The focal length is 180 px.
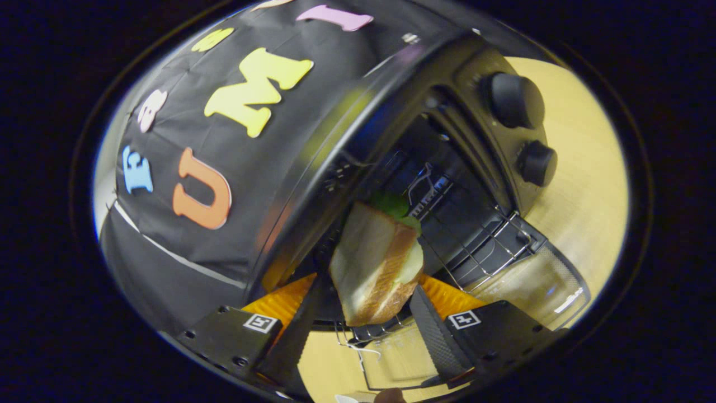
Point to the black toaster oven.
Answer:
(347, 140)

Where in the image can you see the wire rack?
(492, 246)

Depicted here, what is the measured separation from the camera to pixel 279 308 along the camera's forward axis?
0.260ft

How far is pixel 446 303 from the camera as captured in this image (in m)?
0.082

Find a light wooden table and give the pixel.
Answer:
[582,184]
